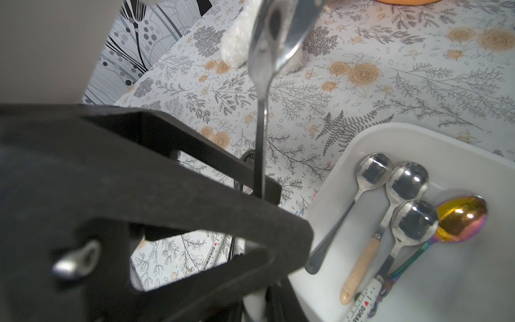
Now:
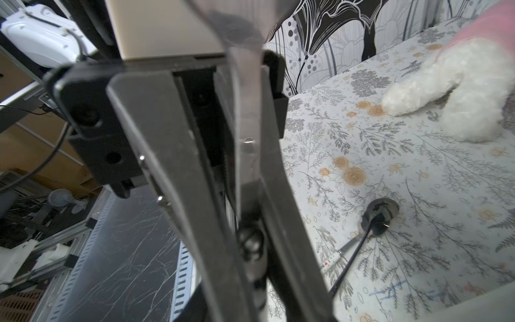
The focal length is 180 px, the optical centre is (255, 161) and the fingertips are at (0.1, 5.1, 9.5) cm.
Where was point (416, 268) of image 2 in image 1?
[282, 200]
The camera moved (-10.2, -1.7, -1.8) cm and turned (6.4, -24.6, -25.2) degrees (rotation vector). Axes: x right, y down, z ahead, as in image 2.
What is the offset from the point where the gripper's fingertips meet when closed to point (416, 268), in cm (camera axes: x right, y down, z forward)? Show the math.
Match in image 1: (282, 200)
Lens distortion: small
Without the rotation = (282, 200) rotated by (-6.4, 24.6, 25.2) degrees = (342, 258)
Parallax in x = 342 - 416 = -74 px
Pixels from centre = 342 - 255 = 87 px
Depth = (focal length * move right - pixels from centre * move ahead) / parallax = (180 * (-10.2) - 87 * (-1.8)) / (-74) = (-1836 - (-156.6)) / (-74) = -1679.4 / (-74) = 22.7 cm
Right of the camera: about 20.3 cm
Down from the camera: about 12.7 cm
From the fingertips = (right, down, depth) - fingertips = (20.3, 12.7, 22.7) - (0.1, 5.1, 9.5) = (20.2, 7.6, 13.2) cm
If I closed now, would that point be between the fingertips? no
